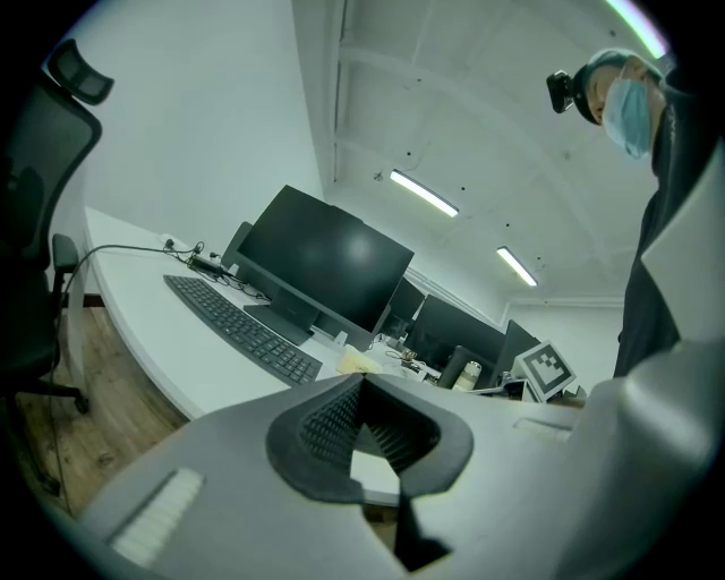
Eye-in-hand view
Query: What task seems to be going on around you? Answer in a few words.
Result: Working at an office desk, exact task unclear
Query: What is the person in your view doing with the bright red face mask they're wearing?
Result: The mask is light blue, not red; it's covering their face.
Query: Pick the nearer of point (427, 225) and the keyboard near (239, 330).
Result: The keyboard near (239, 330)
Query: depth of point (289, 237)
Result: Around 0.52 m
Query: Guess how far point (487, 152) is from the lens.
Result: Around 1.68 m
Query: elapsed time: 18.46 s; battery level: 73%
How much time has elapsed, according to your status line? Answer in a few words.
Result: 18.46 s
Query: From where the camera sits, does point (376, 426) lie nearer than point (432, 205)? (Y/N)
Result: Y
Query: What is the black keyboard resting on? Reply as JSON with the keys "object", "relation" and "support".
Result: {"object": "black keyboard", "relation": "on", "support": "white desk"}
